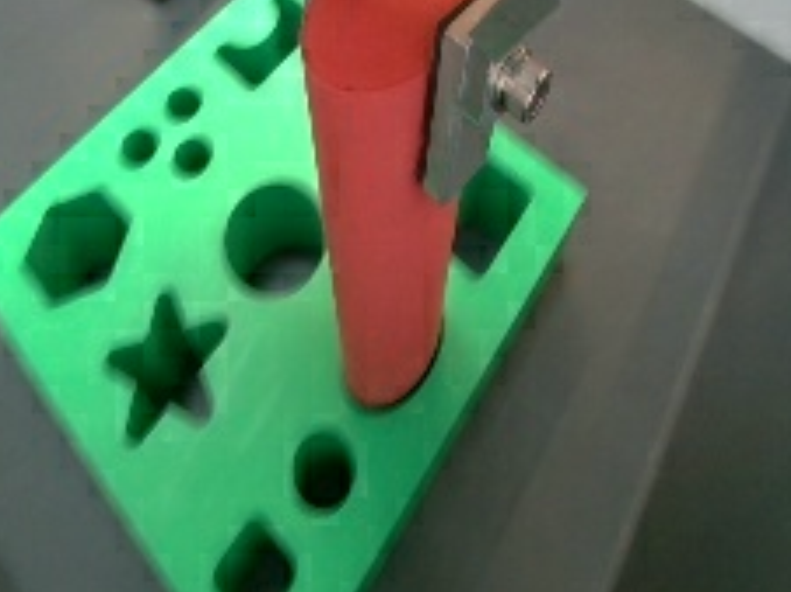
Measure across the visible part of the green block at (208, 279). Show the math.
Actual size ≈ 23.4 cm
Endpoints: (56, 165), (442, 455)
Apparent size = √((442 - 56)² + (455 - 165)²) = 483 px
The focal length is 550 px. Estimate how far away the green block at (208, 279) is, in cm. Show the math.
Distance = focal length · actual size / apparent size = 550 · 23.4 / 483 = 26.6 cm
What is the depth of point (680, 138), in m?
0.362
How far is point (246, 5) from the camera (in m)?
0.352
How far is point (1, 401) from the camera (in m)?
0.294
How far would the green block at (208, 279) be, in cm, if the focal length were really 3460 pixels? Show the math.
Distance = focal length · actual size / apparent size = 3460 · 23.4 / 483 = 167.6 cm
